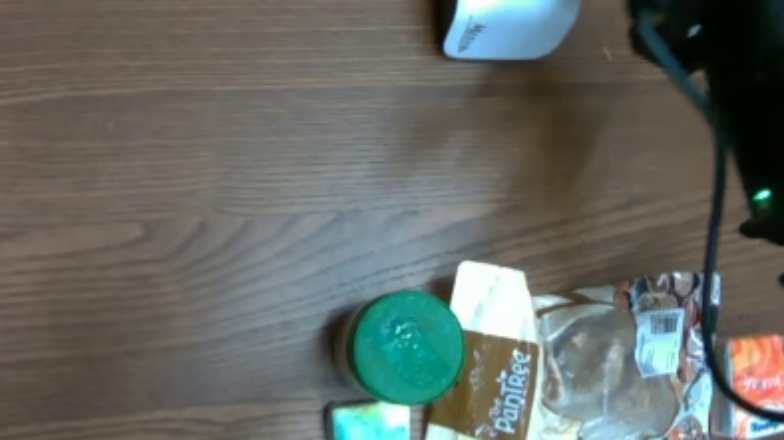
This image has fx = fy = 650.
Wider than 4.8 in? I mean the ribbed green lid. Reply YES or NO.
NO

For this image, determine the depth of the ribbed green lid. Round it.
About 15 in from the camera.

